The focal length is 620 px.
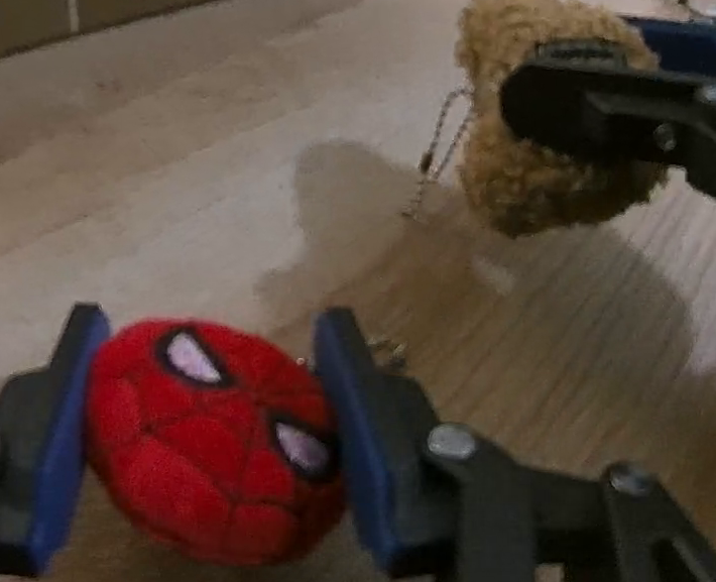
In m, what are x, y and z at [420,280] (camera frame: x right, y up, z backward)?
(0.018, 0.003, -0.178)

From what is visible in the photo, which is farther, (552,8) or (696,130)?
(552,8)

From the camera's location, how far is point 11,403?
0.275 feet

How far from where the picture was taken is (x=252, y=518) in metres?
0.089

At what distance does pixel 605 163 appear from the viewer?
0.131m

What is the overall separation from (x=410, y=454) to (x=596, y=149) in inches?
3.10

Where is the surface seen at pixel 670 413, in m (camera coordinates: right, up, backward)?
(0.098, -0.041, -0.173)

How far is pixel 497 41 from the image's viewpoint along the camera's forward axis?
0.148 metres

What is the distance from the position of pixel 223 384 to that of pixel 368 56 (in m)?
0.172

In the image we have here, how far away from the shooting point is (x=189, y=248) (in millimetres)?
166

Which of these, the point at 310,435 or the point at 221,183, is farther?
the point at 221,183

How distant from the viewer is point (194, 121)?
0.192 m

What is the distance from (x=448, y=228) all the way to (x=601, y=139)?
3.00 inches

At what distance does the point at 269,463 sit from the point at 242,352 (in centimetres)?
2.2

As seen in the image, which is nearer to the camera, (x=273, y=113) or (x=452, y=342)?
(x=452, y=342)

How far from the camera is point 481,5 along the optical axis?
15.6 cm

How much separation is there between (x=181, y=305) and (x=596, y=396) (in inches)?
4.75

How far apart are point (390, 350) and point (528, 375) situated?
4.2 cm

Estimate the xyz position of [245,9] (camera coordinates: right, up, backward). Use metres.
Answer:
(-0.044, 0.115, -0.233)

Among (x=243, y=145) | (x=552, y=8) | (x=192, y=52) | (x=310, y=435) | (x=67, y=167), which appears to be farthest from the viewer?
(x=192, y=52)

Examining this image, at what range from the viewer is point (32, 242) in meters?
0.154

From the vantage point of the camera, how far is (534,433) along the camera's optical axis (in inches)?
6.33

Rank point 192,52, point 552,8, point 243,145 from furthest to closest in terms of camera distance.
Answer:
1. point 192,52
2. point 243,145
3. point 552,8
